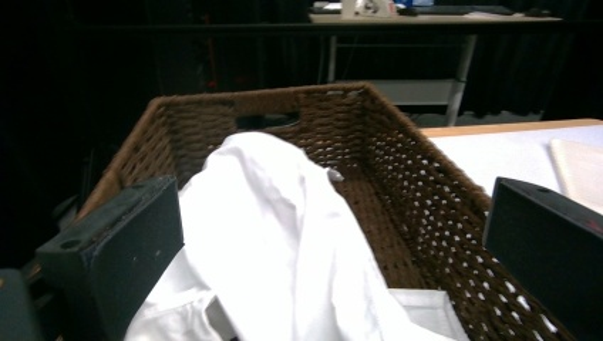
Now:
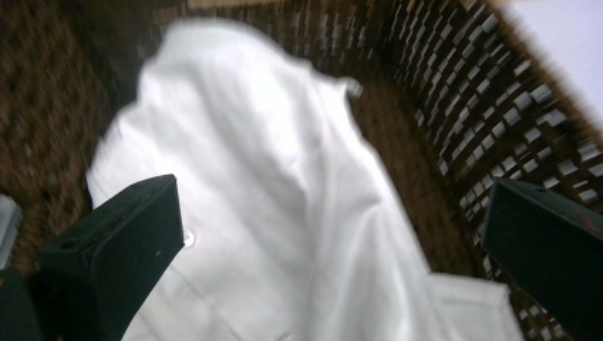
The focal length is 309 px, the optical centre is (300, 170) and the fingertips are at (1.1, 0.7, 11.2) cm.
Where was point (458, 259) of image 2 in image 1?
[418, 285]
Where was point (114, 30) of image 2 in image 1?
[194, 144]
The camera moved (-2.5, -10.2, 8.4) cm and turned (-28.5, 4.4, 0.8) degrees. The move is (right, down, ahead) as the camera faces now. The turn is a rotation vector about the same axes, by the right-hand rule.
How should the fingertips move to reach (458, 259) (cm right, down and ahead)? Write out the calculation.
In image 1: (418, 285)
Lens distortion: small
With the camera's turn undone = (418, 285) rotated by (28.5, -4.4, -0.8) degrees = (386, 124)
Disparity in y = 124 - 259 = -135 px
Pixels from centre = 124 - 170 = -46 px
Depth = (focal length × move down - pixels from centre × move ahead) / disparity = (309 × (-10.2) - (-46) × 8.4) / (-135) = (-3151.8 - (-386.4)) / (-135) = -2765.4 / (-135) = 20.5 cm
Right of the camera = (x - centre x) × depth / focal length = (458 - 300) × 20.5 / 309 = 10.5 cm
Down from the camera = (y - centre y) × depth / focal length = (259 - 170) × 20.5 / 309 = 5.9 cm
Offset = (right, down, depth) - fingertips = (10.5, 5.9, 20.5) - (1.1, 0.7, 11.2) = (9.4, 5.2, 9.3) cm
Between the fingers? no
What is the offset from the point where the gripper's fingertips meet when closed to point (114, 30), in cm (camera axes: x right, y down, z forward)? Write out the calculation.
In image 1: (194, 144)
Lens distortion: small
With the camera's turn undone = (194, 144) rotated by (28.5, -4.4, -0.8) degrees = (141, -35)
Disparity in y = -35 - 30 = -65 px
Pixels from centre = -35 - 170 = -205 px
Depth = (focal length × move down - pixels from centre × move ahead) / disparity = (309 × (-10.2) - (-205) × 8.4) / (-65) = (-3151.8 - (-1722)) / (-65) = -1429.8 / (-65) = 22.0 cm
Right of the camera ≈ -13.4 cm
Down from the camera ≈ -10.1 cm
Offset = (right, down, depth) - fingertips = (-13.4, -10.1, 22.0) - (1.1, 0.7, 11.2) = (-14.5, -10.8, 10.8) cm
Between the fingers? no
